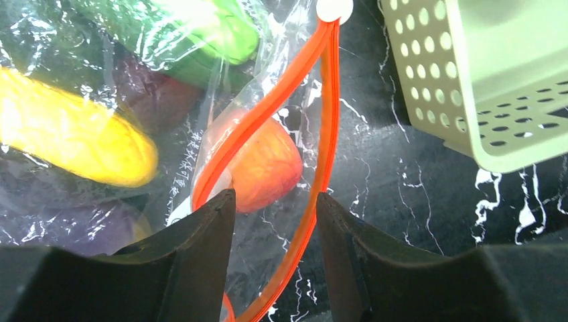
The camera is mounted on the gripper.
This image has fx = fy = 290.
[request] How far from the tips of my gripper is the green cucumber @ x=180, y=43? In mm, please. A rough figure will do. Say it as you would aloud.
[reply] ninety-nine millimetres
